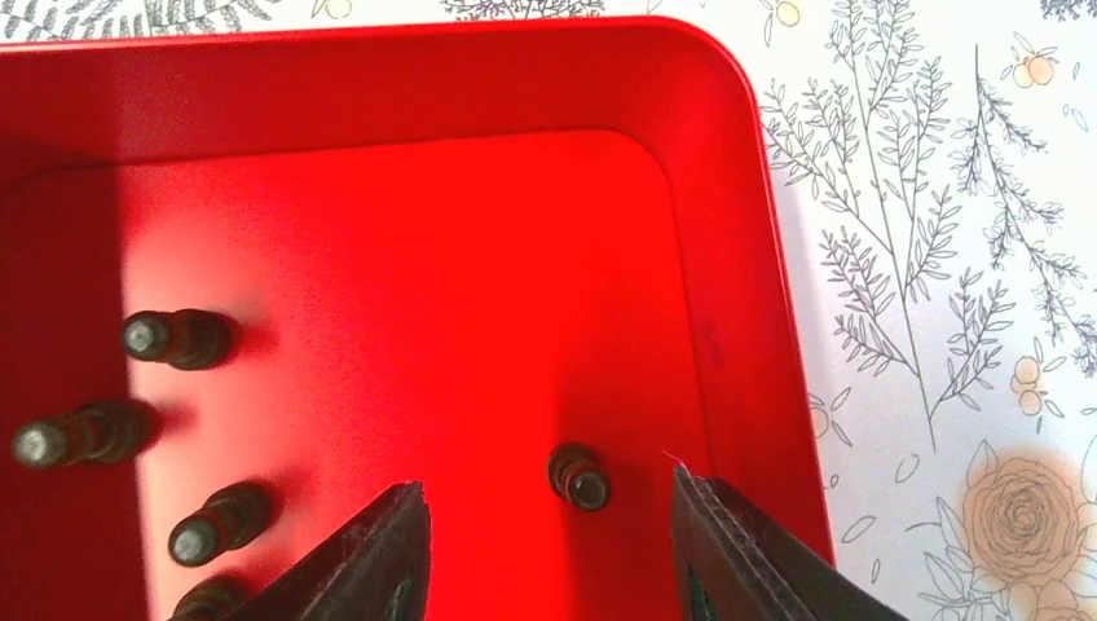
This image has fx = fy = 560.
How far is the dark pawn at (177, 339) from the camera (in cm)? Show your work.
Real size ≈ 2.5 cm
Opposite edges: (122, 339), (230, 339)
Size in the image = 230 - 122 = 108 px
Distance from the camera = focal length · real size / size in the image = 560 · 2.5 / 108 = 13.0 cm
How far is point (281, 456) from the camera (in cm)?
14.4
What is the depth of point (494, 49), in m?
0.112
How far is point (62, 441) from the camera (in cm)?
11.7
